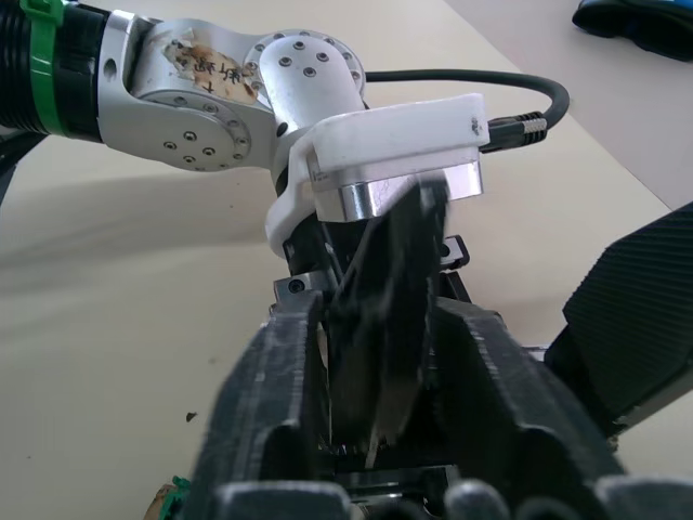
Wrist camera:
Let me know how far beyond pixel 636,320 pixel 75,223 sits along the viewing direction.
[A] 8.0 cm
[B] 28.4 cm
[C] 15.1 cm
C
Is pixel 459,103 nearer the camera than pixel 302,112, or is it the reverse?
[A] pixel 302,112
[B] pixel 459,103
B
Which has the lower depth value, pixel 161,480 or pixel 606,354?
[A] pixel 161,480
[B] pixel 606,354
B
